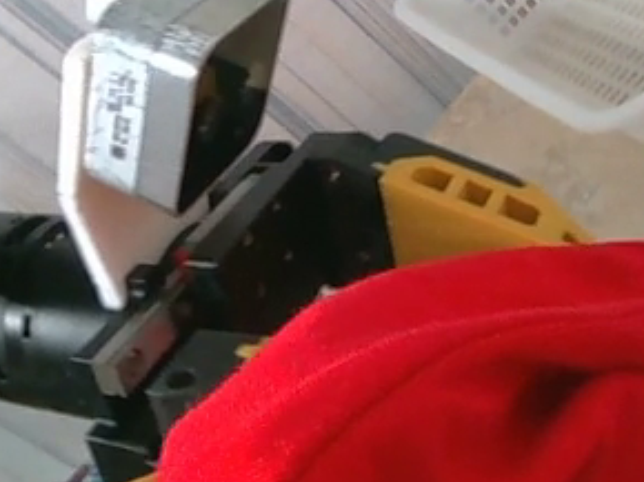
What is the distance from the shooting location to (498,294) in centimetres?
9.6

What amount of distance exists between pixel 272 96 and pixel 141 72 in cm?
65.1

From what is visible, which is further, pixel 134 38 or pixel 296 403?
pixel 134 38

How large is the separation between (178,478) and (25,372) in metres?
0.168

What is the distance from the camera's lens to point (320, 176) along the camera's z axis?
0.237 m

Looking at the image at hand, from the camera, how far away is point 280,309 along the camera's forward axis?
0.224m

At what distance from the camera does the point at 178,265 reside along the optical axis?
0.683 ft

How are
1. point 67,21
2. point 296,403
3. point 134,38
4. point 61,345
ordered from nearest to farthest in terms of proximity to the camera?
point 296,403
point 134,38
point 61,345
point 67,21

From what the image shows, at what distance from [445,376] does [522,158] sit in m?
0.608

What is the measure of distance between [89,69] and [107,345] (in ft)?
0.202

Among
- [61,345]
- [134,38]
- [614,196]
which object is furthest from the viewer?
[614,196]

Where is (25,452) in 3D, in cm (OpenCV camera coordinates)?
(-30.3, 21.5, 88.6)

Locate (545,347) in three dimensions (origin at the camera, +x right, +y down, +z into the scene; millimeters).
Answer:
(21, 10, 84)

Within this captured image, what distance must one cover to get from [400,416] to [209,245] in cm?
13.6

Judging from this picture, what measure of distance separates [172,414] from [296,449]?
0.103 meters

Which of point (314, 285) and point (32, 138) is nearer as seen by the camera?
point (314, 285)

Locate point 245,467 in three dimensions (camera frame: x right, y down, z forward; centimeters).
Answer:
(-0.6, 1.8, 7.0)

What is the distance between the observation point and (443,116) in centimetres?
78.2

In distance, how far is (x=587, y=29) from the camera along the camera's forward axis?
0.686 m

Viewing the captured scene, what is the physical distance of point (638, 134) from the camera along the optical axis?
481mm

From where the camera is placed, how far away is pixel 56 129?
761 mm

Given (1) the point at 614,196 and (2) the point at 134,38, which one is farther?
(1) the point at 614,196

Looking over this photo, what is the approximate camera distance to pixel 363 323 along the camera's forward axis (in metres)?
0.089
